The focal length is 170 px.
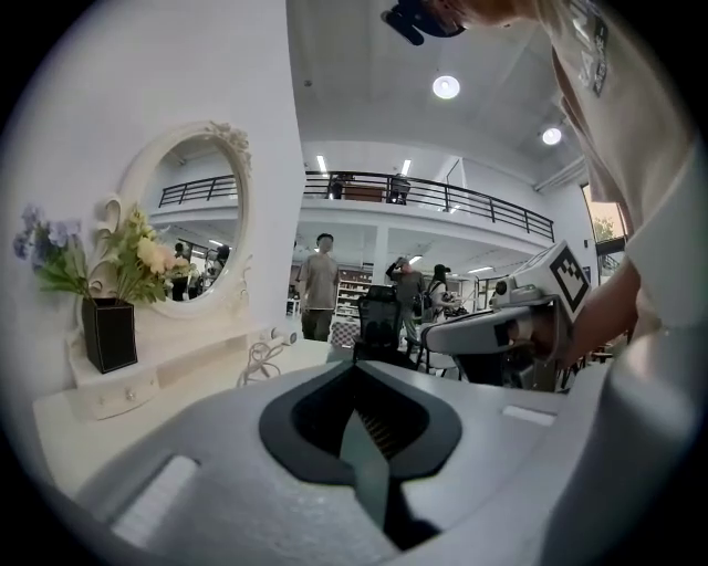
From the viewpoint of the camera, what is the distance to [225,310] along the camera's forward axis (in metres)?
0.591

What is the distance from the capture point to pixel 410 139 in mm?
3402

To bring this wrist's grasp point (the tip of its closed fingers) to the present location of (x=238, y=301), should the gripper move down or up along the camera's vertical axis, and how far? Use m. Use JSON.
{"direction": "down", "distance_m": 0.050}

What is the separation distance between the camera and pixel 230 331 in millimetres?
545

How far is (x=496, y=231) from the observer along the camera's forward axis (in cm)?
320.6

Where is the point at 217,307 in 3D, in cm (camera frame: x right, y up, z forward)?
(-54.0, -11.4, 54.3)

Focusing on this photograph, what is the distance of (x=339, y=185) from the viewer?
11.729ft

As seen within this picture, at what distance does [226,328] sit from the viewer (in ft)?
1.866

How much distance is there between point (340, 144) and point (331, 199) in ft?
7.245

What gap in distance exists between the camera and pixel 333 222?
3.292 metres

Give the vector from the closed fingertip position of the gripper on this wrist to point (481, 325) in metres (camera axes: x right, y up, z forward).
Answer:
(0.100, 0.014, 0.009)

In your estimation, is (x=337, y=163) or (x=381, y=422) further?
(x=337, y=163)

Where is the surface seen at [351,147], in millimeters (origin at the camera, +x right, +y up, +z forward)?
(-97, 3756, 4031)

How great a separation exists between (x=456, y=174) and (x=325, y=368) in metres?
5.688

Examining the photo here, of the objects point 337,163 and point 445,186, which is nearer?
point 445,186

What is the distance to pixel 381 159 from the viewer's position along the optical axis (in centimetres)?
436.7

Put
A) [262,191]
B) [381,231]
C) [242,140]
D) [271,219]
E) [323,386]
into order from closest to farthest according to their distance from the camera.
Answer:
[323,386]
[242,140]
[262,191]
[271,219]
[381,231]

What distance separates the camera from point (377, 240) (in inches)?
127.37

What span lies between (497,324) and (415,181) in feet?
14.146

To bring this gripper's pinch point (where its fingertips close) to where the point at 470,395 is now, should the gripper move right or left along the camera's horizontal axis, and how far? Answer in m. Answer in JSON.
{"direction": "right", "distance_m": 0.039}

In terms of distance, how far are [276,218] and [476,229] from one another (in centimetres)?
411.4

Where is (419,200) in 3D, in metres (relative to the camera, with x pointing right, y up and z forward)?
(1.506, 1.816, 3.506)

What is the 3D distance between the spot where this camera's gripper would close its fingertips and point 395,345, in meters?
1.810

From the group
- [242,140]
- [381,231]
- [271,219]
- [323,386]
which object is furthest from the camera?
[381,231]

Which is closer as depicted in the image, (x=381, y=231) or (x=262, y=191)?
(x=262, y=191)

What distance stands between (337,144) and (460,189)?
11.516 feet

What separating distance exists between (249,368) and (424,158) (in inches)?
230.90
